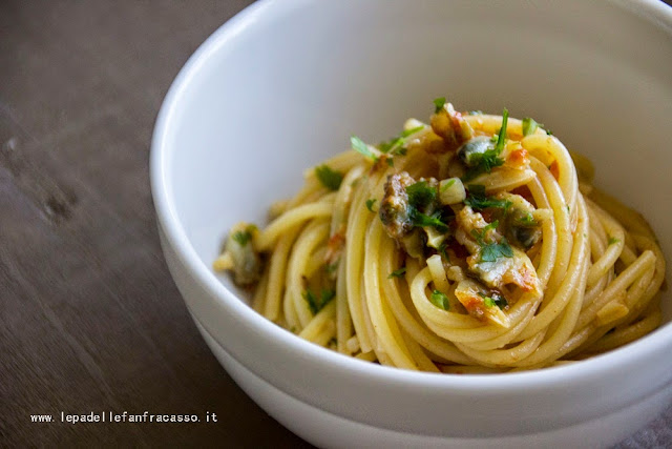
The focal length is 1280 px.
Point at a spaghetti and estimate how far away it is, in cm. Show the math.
Location: (454, 250)
Endpoints: (227, 244), (662, 257)
Span in pixels = √((662 − 227)² + (257 − 244)²) = 435 px
Actual span ≈ 11.0 cm
Distance = focal length × actual span / span in pixels = 1280 × 11.0 / 435 = 32.4 cm
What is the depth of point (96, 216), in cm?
39.2
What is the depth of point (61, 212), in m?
0.39
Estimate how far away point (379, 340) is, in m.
0.32
